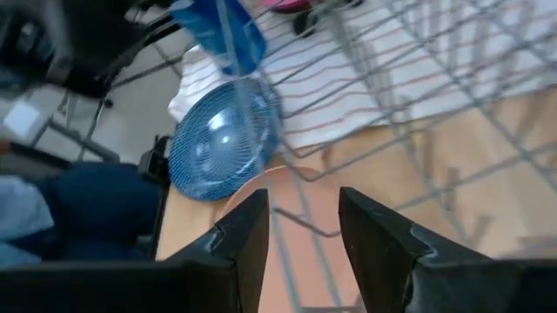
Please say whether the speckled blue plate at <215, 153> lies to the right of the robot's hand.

no

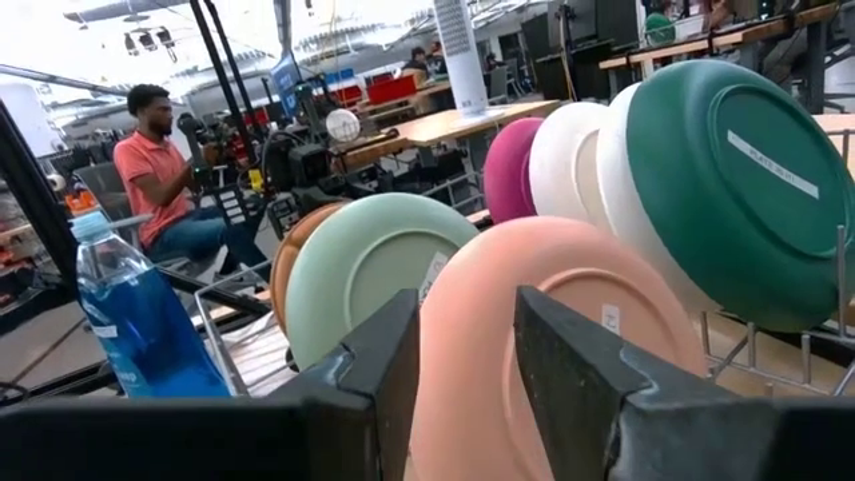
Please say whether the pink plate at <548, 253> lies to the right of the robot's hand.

yes

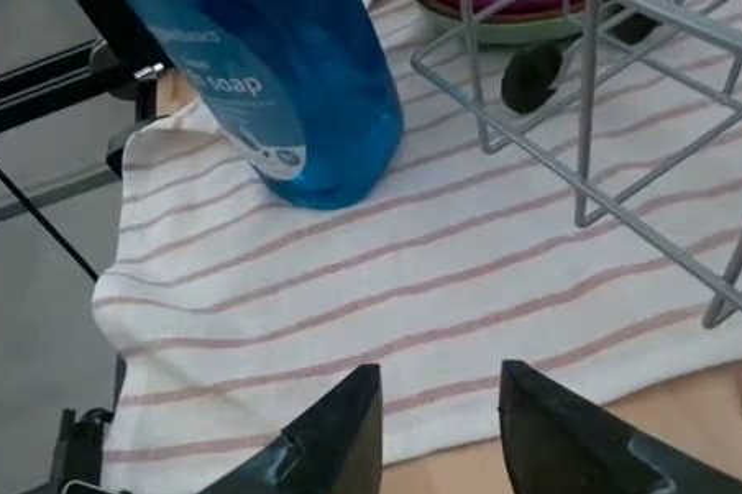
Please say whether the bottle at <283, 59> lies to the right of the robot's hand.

no

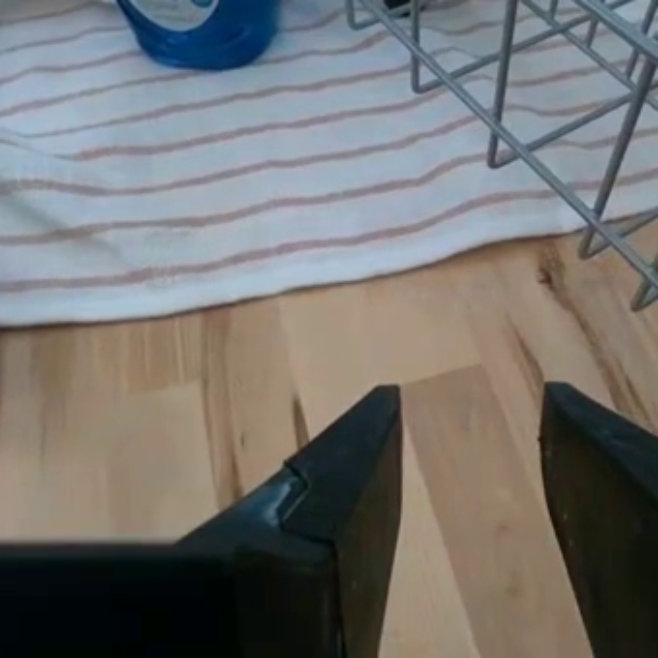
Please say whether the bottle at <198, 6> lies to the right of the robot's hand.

no

